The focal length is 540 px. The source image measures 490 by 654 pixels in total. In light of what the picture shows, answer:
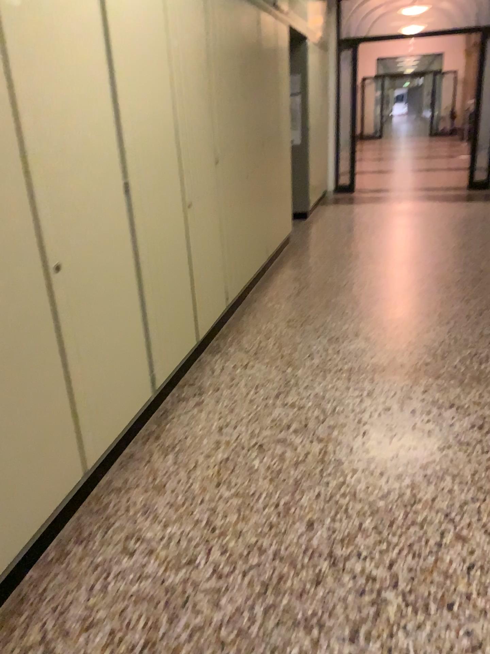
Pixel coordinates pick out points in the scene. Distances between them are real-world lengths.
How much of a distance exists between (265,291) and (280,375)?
5.40 ft

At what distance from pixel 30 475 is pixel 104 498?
0.49m

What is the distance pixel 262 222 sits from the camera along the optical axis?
4789mm

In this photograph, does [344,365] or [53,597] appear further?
[344,365]

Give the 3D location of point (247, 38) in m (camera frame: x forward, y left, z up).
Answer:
(3.92, -0.03, 2.03)

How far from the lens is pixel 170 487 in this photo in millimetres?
2229

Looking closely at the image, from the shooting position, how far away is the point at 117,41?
2.13 m

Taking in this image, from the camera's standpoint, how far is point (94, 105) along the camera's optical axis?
205 cm

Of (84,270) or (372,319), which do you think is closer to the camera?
(84,270)

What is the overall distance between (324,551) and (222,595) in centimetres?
38

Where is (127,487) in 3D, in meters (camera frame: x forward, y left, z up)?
(2.24, 0.48, -0.69)

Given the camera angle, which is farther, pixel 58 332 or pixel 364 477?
pixel 364 477

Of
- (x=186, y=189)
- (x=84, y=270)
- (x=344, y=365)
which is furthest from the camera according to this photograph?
(x=344, y=365)

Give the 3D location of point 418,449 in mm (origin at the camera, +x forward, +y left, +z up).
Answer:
(2395, -770, -572)

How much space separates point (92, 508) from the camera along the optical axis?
212 cm

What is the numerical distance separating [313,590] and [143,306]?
141 centimetres

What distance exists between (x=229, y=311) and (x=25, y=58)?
2657 millimetres

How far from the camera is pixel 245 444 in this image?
8.18 feet

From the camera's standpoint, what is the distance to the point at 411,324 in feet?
12.4

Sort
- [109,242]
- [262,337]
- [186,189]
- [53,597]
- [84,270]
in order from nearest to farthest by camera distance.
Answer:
[53,597], [84,270], [109,242], [186,189], [262,337]

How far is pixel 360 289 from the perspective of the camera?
4.57 metres

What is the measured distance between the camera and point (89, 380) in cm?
211

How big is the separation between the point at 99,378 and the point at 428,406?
162cm
